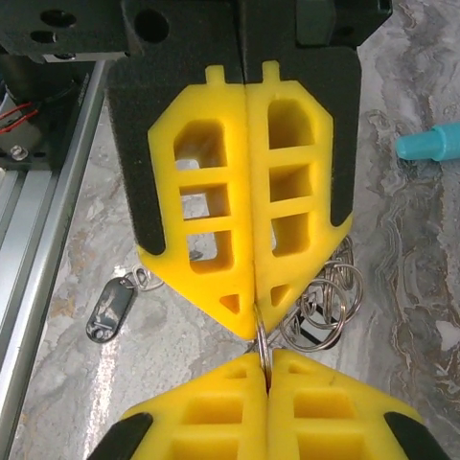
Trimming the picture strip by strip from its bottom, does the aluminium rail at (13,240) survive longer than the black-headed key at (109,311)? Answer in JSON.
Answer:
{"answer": "yes"}
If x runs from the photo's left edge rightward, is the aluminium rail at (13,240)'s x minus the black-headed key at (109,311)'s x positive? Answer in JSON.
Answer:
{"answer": "no"}
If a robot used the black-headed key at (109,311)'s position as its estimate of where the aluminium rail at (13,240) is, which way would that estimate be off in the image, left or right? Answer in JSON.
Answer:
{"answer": "right"}
